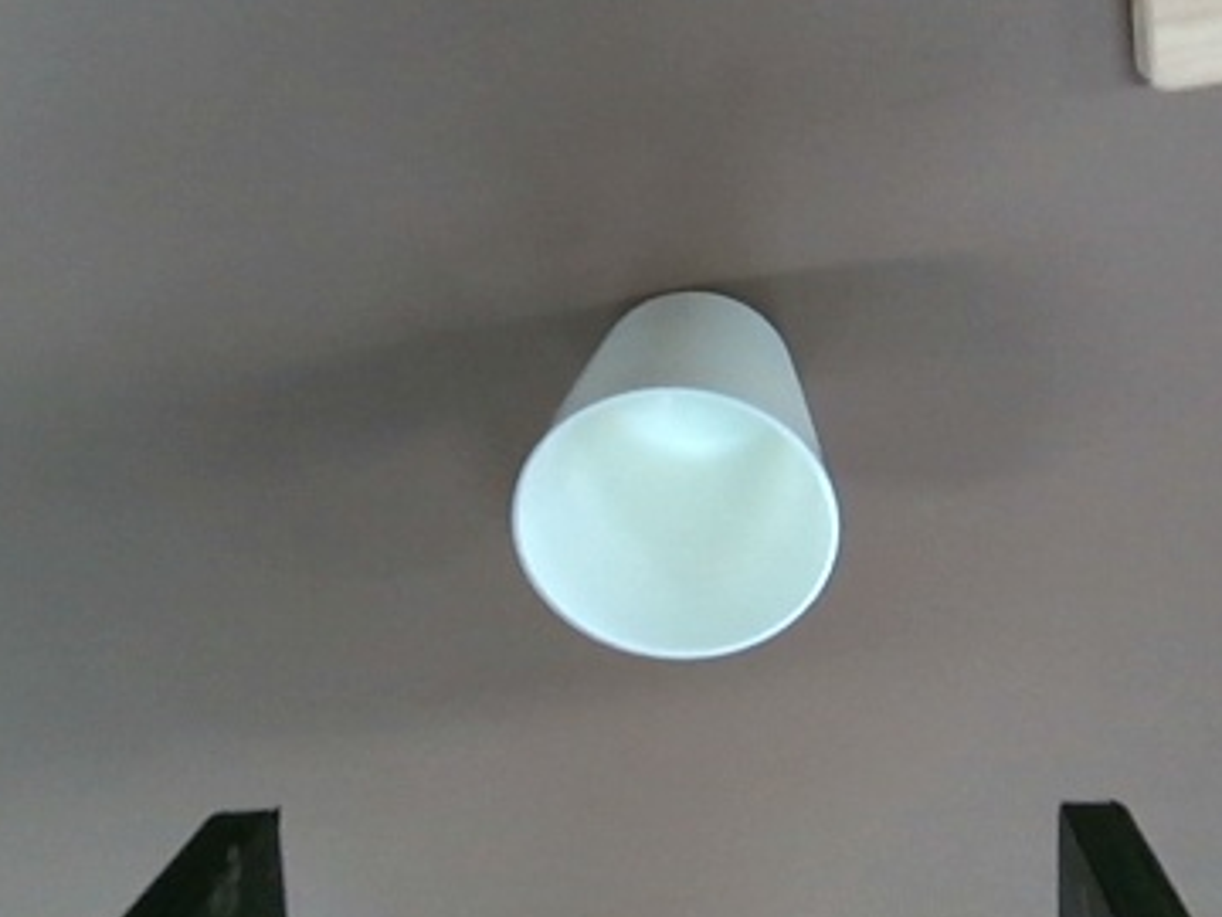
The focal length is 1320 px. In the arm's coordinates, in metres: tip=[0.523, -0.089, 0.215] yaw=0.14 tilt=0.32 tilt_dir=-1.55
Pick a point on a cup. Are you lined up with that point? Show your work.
Cup: pixel (738, 548)
Spot straight below the gripper: (740, 237)
Gap right in the picture ≈ -0.001 m
Gap up in the picture ≈ -0.078 m
Picture right, in the arm's axes = (cos(yaw), sin(yaw)) = (cos(0.14), sin(0.14)) = (0.990, 0.140)
Picture up, in the arm's axes = (-sin(yaw), cos(yaw)) = (-0.140, 0.990)
Move = gap right × picture right + gap up × picture up = -0.001 × (0.990, 0.140) + (-0.078) × (-0.140, 0.990) = (0.010, -0.077) m
Target = tip + move = (0.523, -0.089) + (0.010, -0.077) = (0.533, -0.166) m
Length of the move = √(0.010² + (-0.077)²) = 0.078 m
Lined up (within 0.02 m)? 0.078 ≥ 0.02, so no
